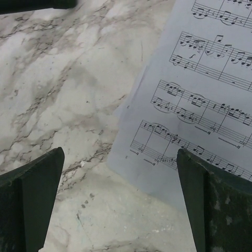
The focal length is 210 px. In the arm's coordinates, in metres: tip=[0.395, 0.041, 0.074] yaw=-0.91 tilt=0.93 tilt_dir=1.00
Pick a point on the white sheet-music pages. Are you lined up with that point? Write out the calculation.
White sheet-music pages: pixel (220, 78)
Spot straight below the gripper: (145, 146)
Offset right in the image ~ 0.067 m
Offset up in the image ~ 0.059 m
Image right, in the arm's axes = (cos(yaw), sin(yaw)) = (cos(-0.91), sin(-0.91)) = (0.614, -0.790)
Image up, in the arm's axes = (-sin(yaw), cos(yaw)) = (0.790, 0.614)
Move = offset right * image right + offset up * image up = 0.067 * (0.614, -0.790) + 0.059 * (0.790, 0.614) = (0.088, -0.017) m
Goal = tip + move = (0.395, 0.041) + (0.088, -0.017) = (0.483, 0.024) m
Distance to move = sqrt(0.088**2 + (-0.017)**2) = 0.090 m
Lined up (within 0.02 m)? 0.090 >= 0.02, so no
